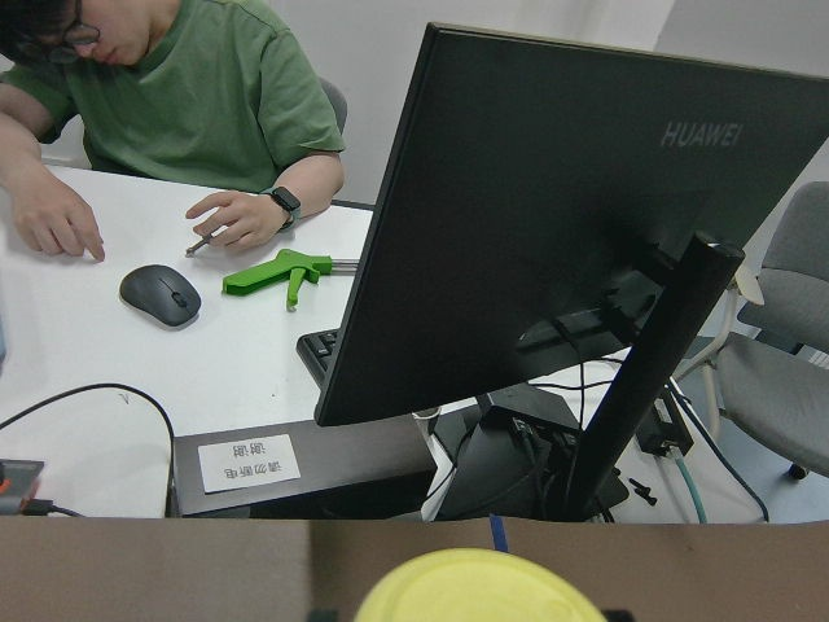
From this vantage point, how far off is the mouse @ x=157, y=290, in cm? The distance from the camera to the mouse @ x=157, y=290 is 72.4 cm.
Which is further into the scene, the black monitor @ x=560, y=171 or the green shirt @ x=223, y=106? When the black monitor @ x=560, y=171 and the green shirt @ x=223, y=106 are compared by camera distance, the farther is the green shirt.
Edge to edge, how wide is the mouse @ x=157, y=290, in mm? The width of the mouse @ x=157, y=290 is 64 mm.
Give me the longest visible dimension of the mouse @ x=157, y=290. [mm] Measured along its longest side, the mouse @ x=157, y=290 is about 97 mm.
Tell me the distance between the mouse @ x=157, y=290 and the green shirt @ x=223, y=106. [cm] The segment joining the mouse @ x=157, y=290 and the green shirt @ x=223, y=106 has a length of 44.9 cm.
